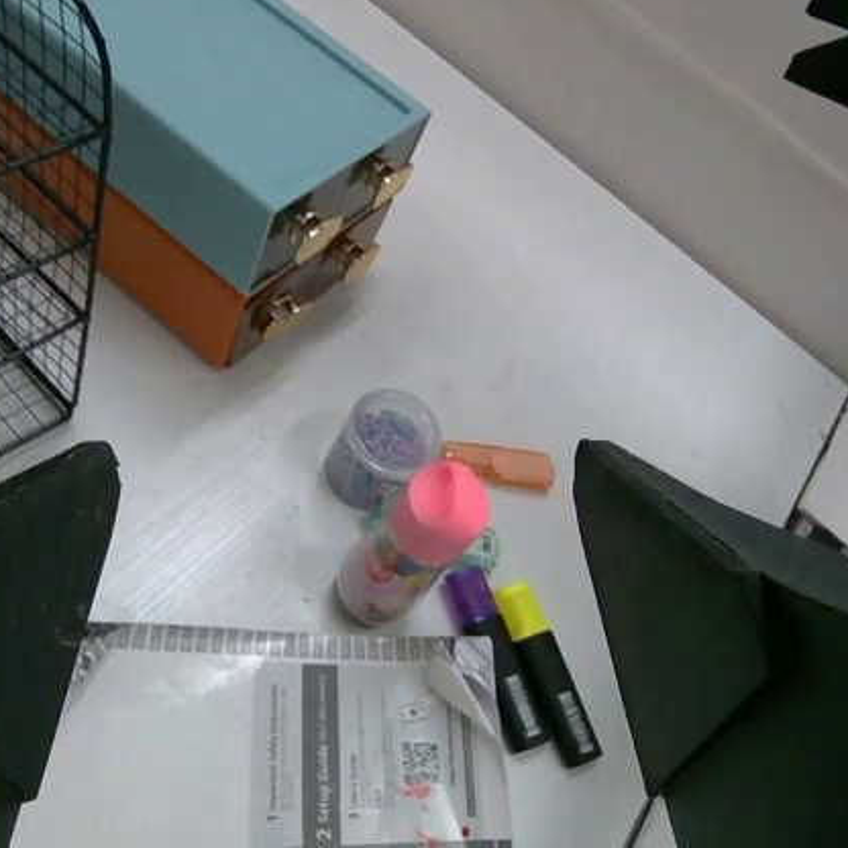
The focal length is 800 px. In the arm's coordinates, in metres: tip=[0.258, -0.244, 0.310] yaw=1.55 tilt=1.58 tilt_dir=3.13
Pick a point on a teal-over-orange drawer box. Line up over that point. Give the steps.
Teal-over-orange drawer box: at (213, 96)
Where the gripper would land: (154, 795)
Gap right in the image ≈ -0.040 m (as if seen from straight overhead; perspective puts the point's pixel right of the landing spot)
Gap up in the image ≈ 0.326 m
Image right, in the arm's axes = (cos(yaw), sin(yaw)) = (cos(1.55), sin(1.55)) = (0.021, 1.000)
Image up, in the arm's axes = (-sin(yaw), cos(yaw)) = (-1.000, 0.021)
Move = gap right × image right + gap up × image up = -0.040 × (0.021, 1.000) + 0.326 × (-1.000, 0.021) = (-0.327, -0.033) m
Goal = tip + move = (0.258, -0.244) + (-0.327, -0.033) = (-0.069, -0.277) m
Length of the move = √((-0.327)² + (-0.033)²) = 0.329 m
Lined up to begin with (within 0.02 m)? 0.329 ≥ 0.02, so no
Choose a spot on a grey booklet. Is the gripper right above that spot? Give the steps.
Grey booklet: at (327, 749)
Where the gripper would land: (154, 795)
Gap right in the image ≈ 0.080 m
Gap up in the image ≈ 0.023 m
Image right, in the arm's axes = (cos(yaw), sin(yaw)) = (cos(1.55), sin(1.55)) = (0.021, 1.000)
Image up, in the arm's axes = (-sin(yaw), cos(yaw)) = (-1.000, 0.021)
Move = gap right × image right + gap up × image up = 0.080 × (0.021, 1.000) + 0.023 × (-1.000, 0.021) = (-0.021, 0.080) m
Goal = tip + move = (0.258, -0.244) + (-0.021, 0.080) = (0.237, -0.164) m
Length of the move = √((-0.021)² + 0.080²) = 0.083 m
Lined up (within 0.02 m)? 0.083 ≥ 0.02, so no
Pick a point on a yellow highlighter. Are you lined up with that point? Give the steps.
Yellow highlighter: at (549, 671)
Where the gripper would land: (154, 795)
Gap right in the image ≈ 0.211 m
Gap up in the image ≈ 0.075 m
Image right, in the arm's axes = (cos(yaw), sin(yaw)) = (cos(1.55), sin(1.55)) = (0.021, 1.000)
Image up, in the arm's axes = (-sin(yaw), cos(yaw)) = (-1.000, 0.021)
Move = gap right × image right + gap up × image up = 0.211 × (0.021, 1.000) + 0.075 × (-1.000, 0.021) = (-0.071, 0.213) m
Goal = tip + move = (0.258, -0.244) + (-0.071, 0.213) = (0.187, -0.031) m
Length of the move = √((-0.071)² + 0.213²) = 0.225 m
Lined up (within 0.02 m)? 0.225 ≥ 0.02, so no
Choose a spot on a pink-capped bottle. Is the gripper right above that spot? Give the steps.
Pink-capped bottle: at (427, 531)
Where the gripper would land: (154, 795)
Gap right in the image ≈ 0.096 m
Gap up in the image ≈ 0.096 m
Image right, in the arm's axes = (cos(yaw), sin(yaw)) = (cos(1.55), sin(1.55)) = (0.021, 1.000)
Image up, in the arm's axes = (-sin(yaw), cos(yaw)) = (-1.000, 0.021)
Move = gap right × image right + gap up × image up = 0.096 × (0.021, 1.000) + 0.096 × (-1.000, 0.021) = (-0.094, 0.098) m
Goal = tip + move = (0.258, -0.244) + (-0.094, 0.098) = (0.164, -0.146) m
Length of the move = √((-0.094)² + 0.098²) = 0.136 m
Lined up (within 0.02 m)? 0.136 ≥ 0.02, so no
